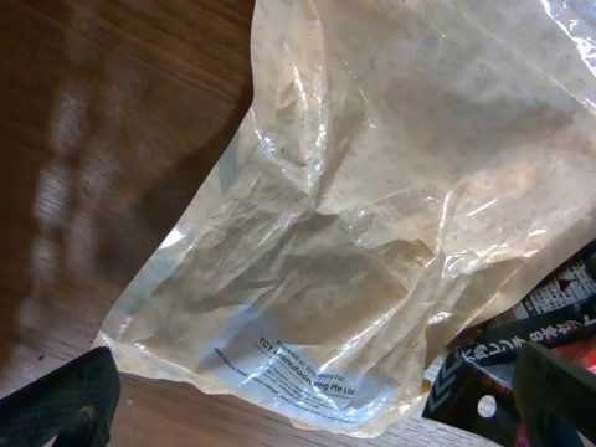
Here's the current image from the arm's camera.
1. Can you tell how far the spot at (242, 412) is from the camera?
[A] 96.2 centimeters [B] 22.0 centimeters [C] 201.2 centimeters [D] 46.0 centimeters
B
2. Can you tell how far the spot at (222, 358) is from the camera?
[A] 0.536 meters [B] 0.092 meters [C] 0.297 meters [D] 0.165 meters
D
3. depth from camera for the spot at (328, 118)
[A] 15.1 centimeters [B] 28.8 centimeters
A
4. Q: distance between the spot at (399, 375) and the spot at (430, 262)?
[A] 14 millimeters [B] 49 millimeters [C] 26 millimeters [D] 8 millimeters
B
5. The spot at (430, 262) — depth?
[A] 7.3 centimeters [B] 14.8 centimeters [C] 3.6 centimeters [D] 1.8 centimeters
B
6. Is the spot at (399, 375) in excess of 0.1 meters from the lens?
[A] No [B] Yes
B
